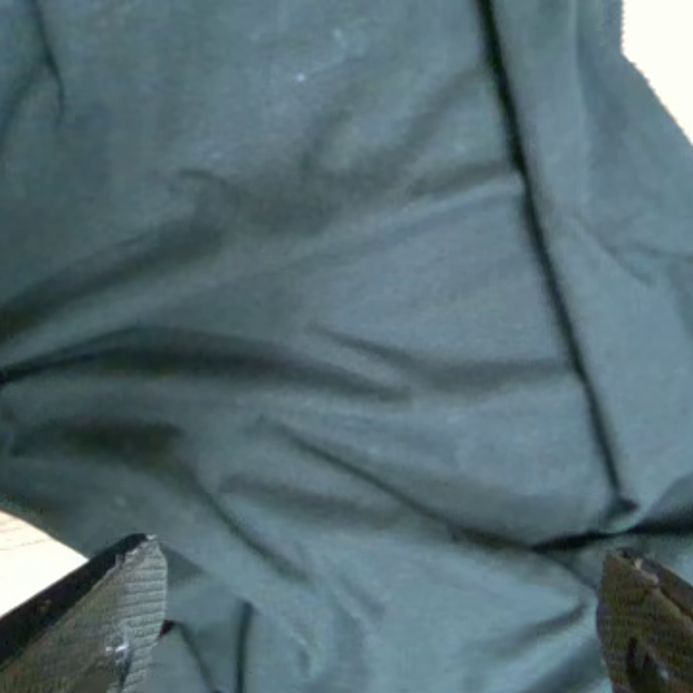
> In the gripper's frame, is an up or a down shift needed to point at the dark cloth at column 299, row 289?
down
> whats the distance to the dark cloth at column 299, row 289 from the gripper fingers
~17.9 centimetres
